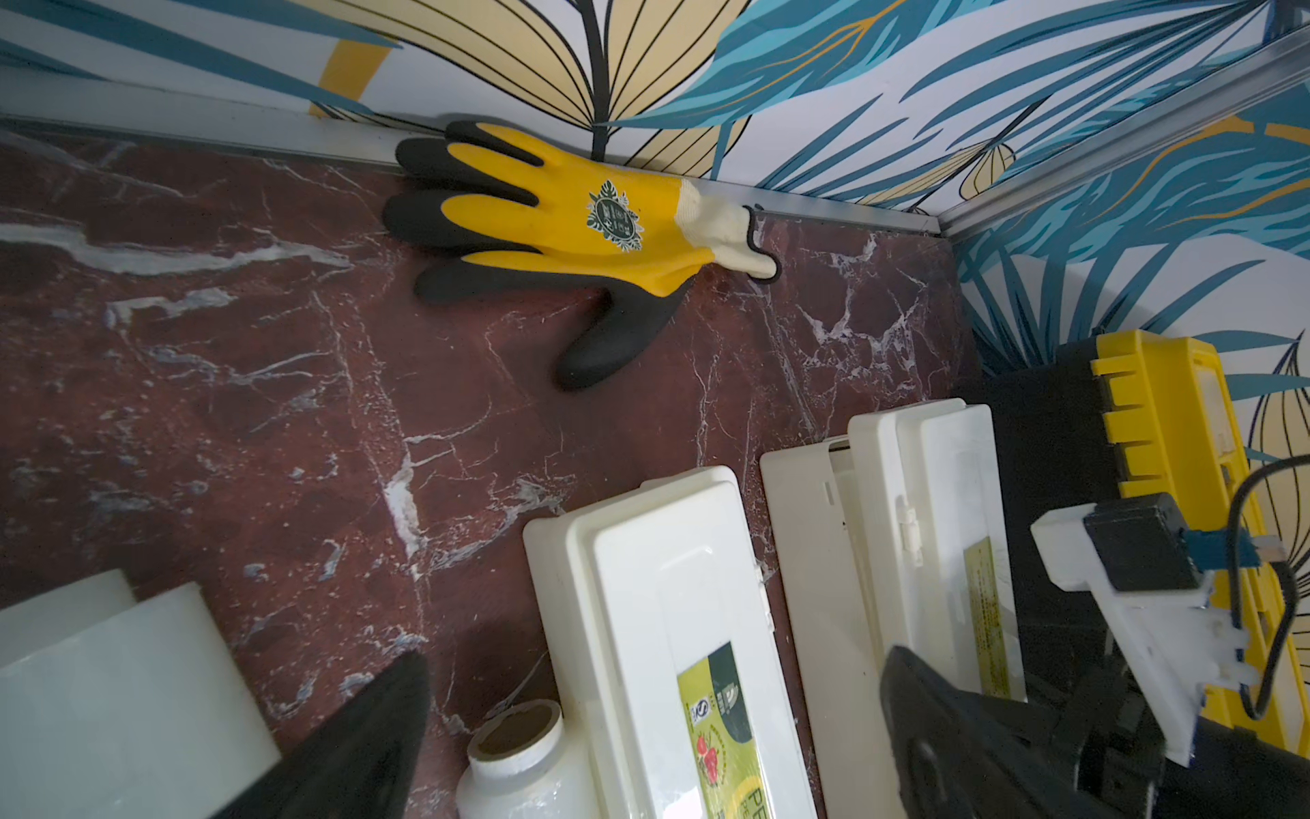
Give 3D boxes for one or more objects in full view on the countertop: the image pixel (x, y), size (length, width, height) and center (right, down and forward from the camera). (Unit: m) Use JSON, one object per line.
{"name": "yellow black glove", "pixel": [518, 211], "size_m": [0.230, 0.134, 0.041], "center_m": [-0.027, -0.082, 0.277]}

